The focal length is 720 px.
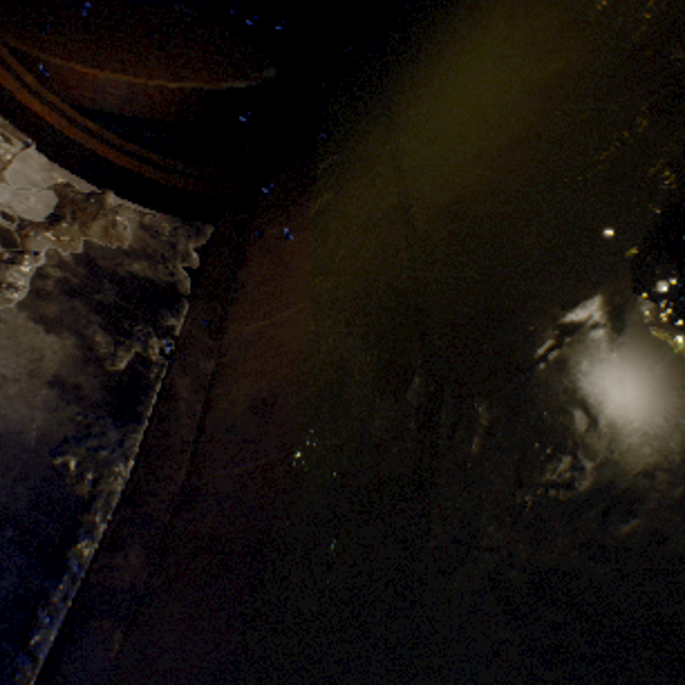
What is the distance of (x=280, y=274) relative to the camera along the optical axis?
16.0ft

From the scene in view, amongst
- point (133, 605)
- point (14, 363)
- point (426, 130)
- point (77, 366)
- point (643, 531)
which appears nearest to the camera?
point (643, 531)

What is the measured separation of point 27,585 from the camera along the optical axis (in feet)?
10.4

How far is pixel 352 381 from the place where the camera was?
3.44 meters

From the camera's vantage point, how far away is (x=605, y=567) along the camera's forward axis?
2006 mm

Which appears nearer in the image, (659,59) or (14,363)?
(659,59)

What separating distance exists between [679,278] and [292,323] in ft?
8.42

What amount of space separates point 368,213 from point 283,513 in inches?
83.3

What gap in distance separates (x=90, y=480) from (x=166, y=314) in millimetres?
1394

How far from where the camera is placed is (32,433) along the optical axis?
338 centimetres

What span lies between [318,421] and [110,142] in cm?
280

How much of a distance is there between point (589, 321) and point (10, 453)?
8.31 feet

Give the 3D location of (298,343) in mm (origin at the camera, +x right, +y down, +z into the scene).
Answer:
(-257, -24, 4076)

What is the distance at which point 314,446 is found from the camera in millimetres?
3327

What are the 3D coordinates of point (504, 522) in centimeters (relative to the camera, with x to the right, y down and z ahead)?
(49, 53, 239)

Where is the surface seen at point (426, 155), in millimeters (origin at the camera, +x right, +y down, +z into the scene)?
(551, -1265, 4671)

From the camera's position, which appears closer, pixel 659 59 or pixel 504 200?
pixel 659 59

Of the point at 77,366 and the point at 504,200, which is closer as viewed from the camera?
the point at 504,200

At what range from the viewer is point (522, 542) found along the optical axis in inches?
89.9

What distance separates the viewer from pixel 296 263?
488cm

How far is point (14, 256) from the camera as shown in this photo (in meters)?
3.98

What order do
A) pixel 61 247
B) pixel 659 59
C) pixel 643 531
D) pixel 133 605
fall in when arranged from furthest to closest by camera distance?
pixel 61 247 > pixel 133 605 > pixel 659 59 > pixel 643 531

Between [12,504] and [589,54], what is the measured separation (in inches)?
136
